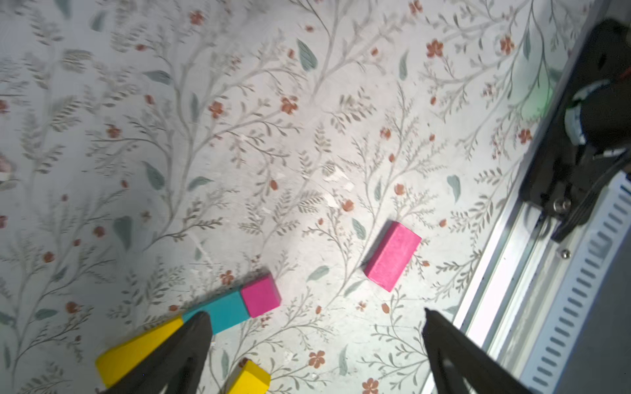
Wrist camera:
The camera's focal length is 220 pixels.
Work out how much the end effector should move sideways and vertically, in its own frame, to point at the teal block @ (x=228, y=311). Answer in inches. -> 3.3 in left, then 4.1 in down
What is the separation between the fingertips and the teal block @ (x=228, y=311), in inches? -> approximately 6.2 in
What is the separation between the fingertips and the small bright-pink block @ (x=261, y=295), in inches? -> approximately 5.4 in
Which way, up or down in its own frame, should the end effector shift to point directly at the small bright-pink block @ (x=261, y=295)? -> down
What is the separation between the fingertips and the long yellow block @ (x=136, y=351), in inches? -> approximately 9.3 in
